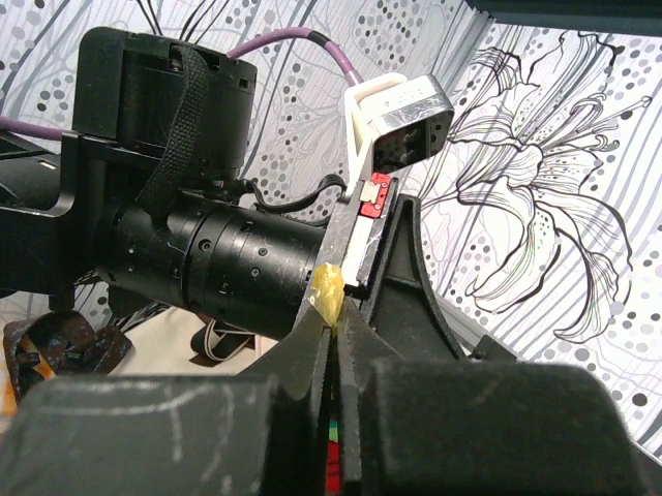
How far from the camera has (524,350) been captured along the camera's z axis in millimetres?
615

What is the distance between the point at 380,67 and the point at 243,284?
68.4 centimetres

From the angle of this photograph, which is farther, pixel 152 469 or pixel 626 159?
pixel 626 159

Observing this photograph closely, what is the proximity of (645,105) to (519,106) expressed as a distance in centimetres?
19.0

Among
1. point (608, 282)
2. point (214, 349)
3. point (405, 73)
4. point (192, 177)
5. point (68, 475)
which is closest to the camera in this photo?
point (68, 475)

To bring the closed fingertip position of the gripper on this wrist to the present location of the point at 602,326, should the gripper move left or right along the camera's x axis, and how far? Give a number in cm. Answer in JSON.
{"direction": "right", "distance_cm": 37.5}

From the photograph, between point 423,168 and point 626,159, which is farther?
point 423,168

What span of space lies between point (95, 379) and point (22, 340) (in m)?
0.704

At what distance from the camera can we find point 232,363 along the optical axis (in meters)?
0.691

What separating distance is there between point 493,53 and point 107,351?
0.875 metres

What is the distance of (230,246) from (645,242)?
59.3 cm

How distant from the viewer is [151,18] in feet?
1.734

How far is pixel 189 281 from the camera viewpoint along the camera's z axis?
18.6cm

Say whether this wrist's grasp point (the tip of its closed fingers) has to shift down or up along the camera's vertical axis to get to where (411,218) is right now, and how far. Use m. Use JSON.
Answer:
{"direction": "up", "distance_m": 0.034}

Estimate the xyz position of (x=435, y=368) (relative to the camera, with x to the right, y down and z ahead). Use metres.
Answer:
(0.009, 0.010, 0.035)

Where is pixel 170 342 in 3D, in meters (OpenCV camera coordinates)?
(-0.280, 0.153, 0.691)

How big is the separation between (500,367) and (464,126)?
833 mm

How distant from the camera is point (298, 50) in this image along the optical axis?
0.651 meters

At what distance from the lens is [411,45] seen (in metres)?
0.758

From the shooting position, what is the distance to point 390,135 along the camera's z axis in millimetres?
175

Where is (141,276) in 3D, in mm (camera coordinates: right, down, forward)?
(-92, 11, 192)

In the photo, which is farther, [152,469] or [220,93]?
[220,93]

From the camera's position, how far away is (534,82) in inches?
27.88

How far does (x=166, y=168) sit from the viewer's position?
177mm

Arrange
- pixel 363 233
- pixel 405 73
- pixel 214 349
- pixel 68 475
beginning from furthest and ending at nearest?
pixel 405 73 → pixel 214 349 → pixel 363 233 → pixel 68 475

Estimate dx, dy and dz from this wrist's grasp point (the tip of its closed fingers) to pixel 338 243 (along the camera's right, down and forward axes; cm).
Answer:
(0.3, -2.3, 1.6)

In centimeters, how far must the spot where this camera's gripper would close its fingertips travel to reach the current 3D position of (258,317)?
4.8
